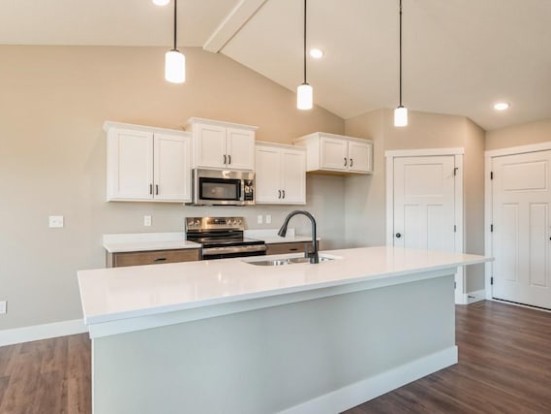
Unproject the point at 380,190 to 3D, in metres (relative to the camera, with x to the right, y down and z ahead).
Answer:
(1.45, -0.23, 4.82)

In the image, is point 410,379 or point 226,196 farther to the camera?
point 226,196

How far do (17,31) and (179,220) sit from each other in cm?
228

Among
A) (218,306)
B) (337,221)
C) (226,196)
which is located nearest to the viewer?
(218,306)

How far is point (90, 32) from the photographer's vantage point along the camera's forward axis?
344 cm

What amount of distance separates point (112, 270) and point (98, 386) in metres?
0.73

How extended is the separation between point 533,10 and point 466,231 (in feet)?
8.66

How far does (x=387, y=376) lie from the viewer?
2.37 metres

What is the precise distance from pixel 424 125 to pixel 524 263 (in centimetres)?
218

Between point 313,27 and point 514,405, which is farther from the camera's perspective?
point 313,27

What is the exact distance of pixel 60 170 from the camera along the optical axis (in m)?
3.60

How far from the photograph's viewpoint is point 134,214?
3920mm

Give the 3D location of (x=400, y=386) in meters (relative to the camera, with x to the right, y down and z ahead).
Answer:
(0.87, 1.25, 2.42)

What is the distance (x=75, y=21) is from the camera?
3208mm

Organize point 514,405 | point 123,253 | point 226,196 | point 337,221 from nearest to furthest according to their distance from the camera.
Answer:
point 514,405
point 123,253
point 226,196
point 337,221

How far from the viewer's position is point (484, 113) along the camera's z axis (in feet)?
14.3

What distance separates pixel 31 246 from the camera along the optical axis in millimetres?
3486

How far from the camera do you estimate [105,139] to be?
12.4 feet

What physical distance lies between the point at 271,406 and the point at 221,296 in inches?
33.8

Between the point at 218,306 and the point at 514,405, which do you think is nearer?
the point at 218,306

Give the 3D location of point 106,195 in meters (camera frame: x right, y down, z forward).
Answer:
(-1.79, -0.12, 3.78)

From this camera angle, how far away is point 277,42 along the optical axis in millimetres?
3951

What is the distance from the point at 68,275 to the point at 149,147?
5.03 feet
